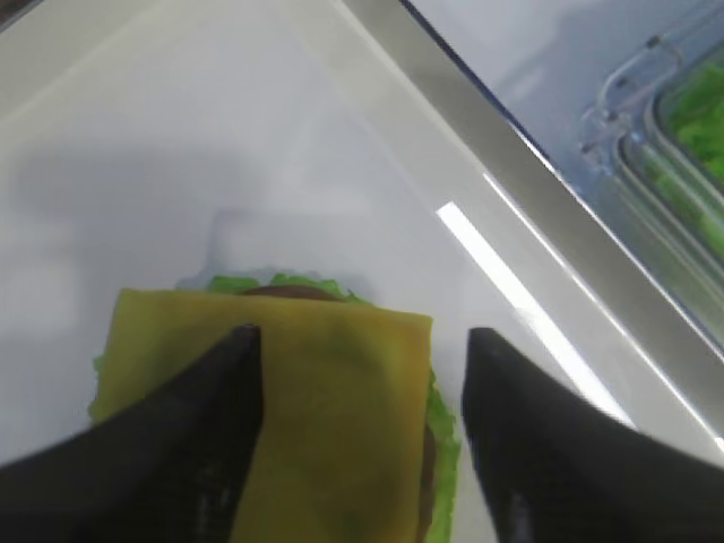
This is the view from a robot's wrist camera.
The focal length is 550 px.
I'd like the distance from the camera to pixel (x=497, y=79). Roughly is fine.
21 centimeters.
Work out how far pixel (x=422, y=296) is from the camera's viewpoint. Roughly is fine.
About 20 centimeters from the camera.
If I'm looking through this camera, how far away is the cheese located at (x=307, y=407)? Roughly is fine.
Roughly 14 centimeters from the viewpoint.
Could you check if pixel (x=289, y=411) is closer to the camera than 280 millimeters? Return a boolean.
true
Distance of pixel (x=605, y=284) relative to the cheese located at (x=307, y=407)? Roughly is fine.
Close to 11 centimeters.
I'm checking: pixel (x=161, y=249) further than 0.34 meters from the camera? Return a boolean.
false
